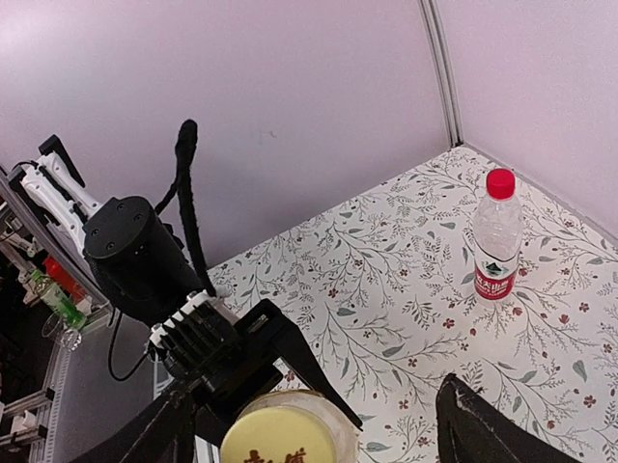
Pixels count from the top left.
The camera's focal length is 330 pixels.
1. Check whether the distance from the camera to the red-and-white label is below 0.53m. (yes/no)
If something is missing from the image, reply "N/A".
yes
2. is the spot at pixel column 242, row 197 further away than 2m from cam
(yes/no)
no
3. Find a yellow cap. Give the pixel, then the depth in metres. If something is missing from the image, reply "N/A".
column 280, row 439, 0.068m
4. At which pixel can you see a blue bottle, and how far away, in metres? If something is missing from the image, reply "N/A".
N/A
5. Please report the distance between the lens and the spot at pixel column 441, row 96. (in metres)
0.737
